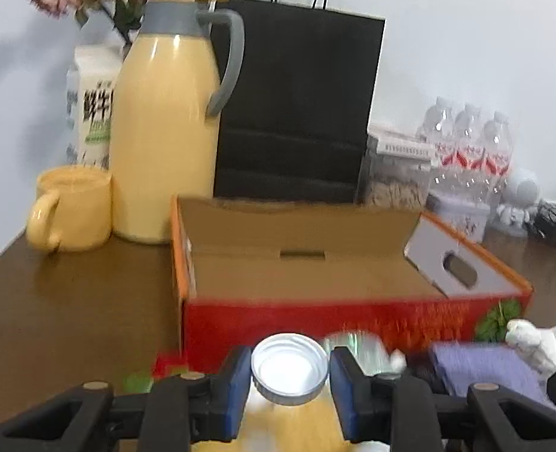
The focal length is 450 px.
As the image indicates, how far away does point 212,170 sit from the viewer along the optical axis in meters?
0.561

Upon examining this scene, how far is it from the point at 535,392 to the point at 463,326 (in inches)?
3.65

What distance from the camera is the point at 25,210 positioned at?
77.2 cm

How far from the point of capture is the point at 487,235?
2.500 feet

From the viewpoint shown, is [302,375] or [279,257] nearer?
[302,375]

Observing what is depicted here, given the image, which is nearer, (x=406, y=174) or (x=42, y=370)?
(x=42, y=370)

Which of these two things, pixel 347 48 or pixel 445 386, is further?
pixel 347 48

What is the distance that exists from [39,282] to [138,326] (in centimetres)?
13.1

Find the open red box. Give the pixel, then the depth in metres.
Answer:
[325, 272], 0.524 metres

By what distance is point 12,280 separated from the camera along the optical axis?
0.406m

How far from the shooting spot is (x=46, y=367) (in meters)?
0.300

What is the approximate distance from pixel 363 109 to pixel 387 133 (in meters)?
0.070

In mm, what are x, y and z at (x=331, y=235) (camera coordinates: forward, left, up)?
(557, -67, -11)

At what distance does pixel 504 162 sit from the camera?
75.4cm

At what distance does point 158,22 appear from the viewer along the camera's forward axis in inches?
18.64

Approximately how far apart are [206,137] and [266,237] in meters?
0.140

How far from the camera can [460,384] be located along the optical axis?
289 millimetres

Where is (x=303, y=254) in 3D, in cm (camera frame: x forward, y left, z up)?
(55.8, -3.2, -3.5)

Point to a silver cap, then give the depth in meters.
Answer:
(290, 375), 0.129 meters
